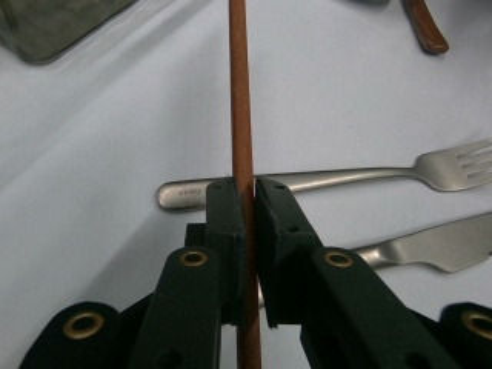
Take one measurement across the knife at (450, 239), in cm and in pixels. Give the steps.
True size ≈ 2.1 cm
Opposite edges: (446, 223), (459, 269)
Apparent size = √((459 - 446)² + (269 - 223)²) = 48 px
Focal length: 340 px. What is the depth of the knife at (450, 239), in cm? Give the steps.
Depth = focal length × true size / apparent size = 340 × 2.1 / 48 = 14.9 cm
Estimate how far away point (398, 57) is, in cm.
21.1
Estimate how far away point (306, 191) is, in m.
0.154
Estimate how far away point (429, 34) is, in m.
0.216
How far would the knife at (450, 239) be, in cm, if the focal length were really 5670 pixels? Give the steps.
Depth = focal length × true size / apparent size = 5670 × 2.1 / 48 = 248.1 cm
